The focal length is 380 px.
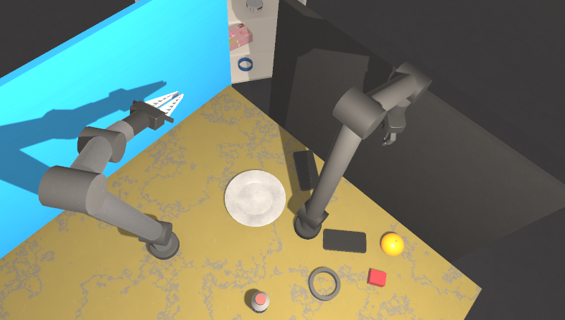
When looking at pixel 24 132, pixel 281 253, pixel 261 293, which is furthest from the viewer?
pixel 281 253

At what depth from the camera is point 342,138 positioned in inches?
29.62

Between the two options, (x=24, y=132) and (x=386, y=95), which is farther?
(x=24, y=132)

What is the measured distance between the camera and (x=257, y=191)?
1.332 meters

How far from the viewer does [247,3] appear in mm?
1945

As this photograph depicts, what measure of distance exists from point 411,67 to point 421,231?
3.845ft

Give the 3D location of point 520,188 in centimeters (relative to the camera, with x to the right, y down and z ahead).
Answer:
(78.3, 9.4, 124.2)

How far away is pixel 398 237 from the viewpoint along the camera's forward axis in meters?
1.233

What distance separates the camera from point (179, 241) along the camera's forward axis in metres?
1.225

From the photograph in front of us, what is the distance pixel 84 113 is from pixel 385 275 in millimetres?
1005

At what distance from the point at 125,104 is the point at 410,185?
1.174 metres

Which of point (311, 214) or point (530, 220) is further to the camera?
point (530, 220)

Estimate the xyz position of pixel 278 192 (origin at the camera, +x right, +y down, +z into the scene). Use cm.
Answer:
(-1.2, 11.4, 132.8)

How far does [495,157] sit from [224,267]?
94.4 cm

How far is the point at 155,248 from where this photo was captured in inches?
46.55

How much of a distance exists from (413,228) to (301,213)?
3.065 feet

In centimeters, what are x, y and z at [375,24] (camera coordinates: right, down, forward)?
(66.5, -96.8, 270.4)

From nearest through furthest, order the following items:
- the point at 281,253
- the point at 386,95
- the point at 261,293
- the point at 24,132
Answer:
1. the point at 386,95
2. the point at 24,132
3. the point at 261,293
4. the point at 281,253

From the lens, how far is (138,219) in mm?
859

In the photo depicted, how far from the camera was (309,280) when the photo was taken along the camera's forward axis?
1188mm

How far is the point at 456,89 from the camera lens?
248.2 cm

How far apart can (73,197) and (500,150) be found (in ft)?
3.879
